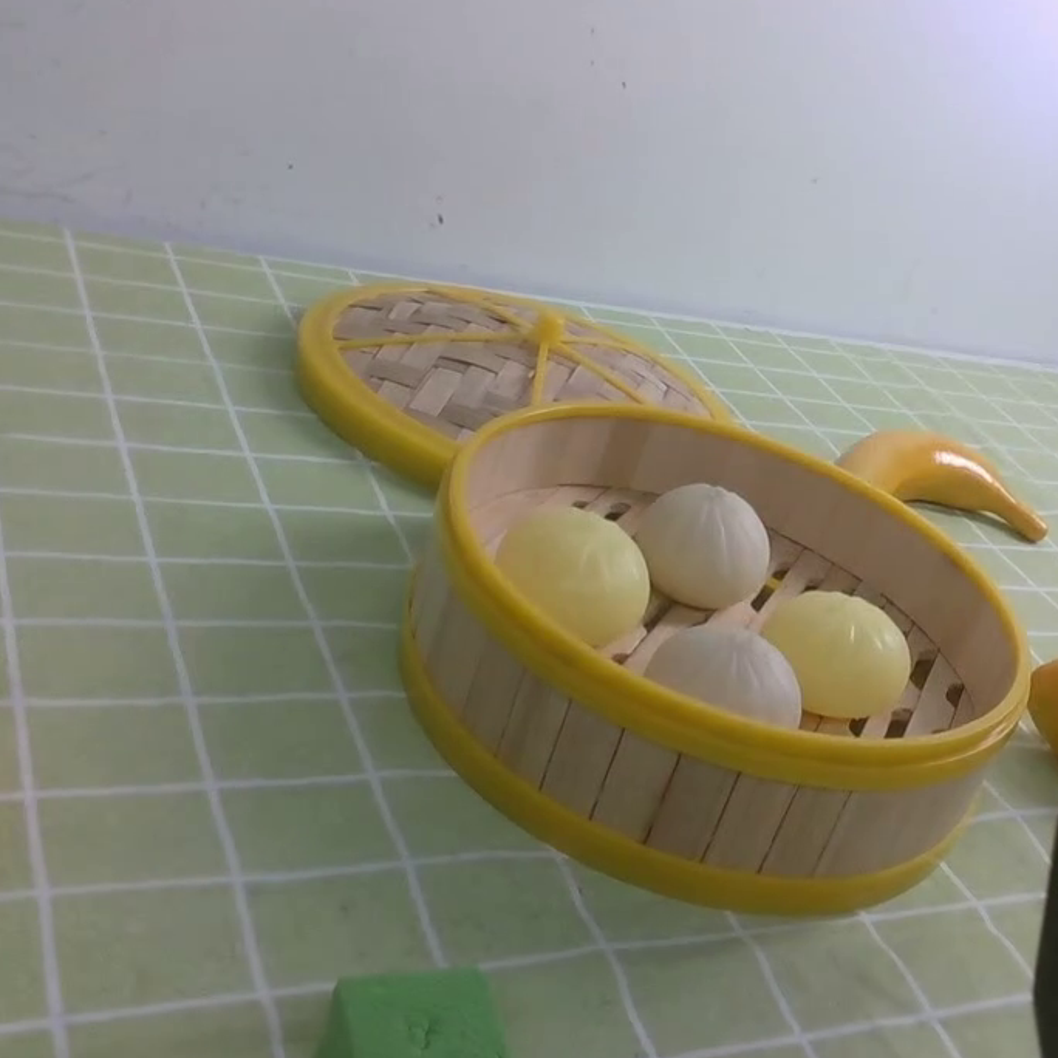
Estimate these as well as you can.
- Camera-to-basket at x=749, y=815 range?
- I'd estimate 16.5 in.
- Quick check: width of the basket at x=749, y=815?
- Approximately 7.7 in.
